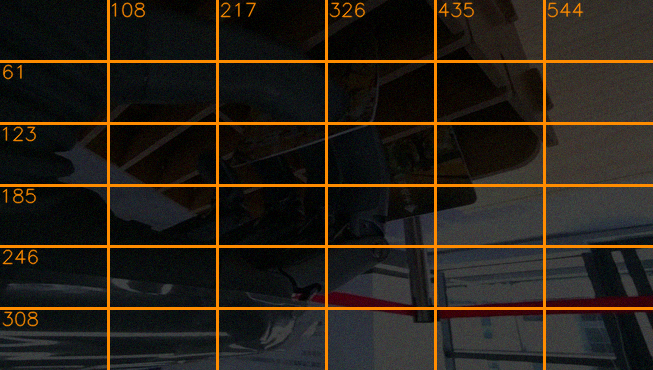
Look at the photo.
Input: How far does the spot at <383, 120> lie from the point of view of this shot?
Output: about 0.16 m
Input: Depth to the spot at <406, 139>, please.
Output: about 0.17 m
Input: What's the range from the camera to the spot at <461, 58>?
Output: about 0.14 m
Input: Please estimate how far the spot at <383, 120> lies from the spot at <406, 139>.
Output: about 0.02 m
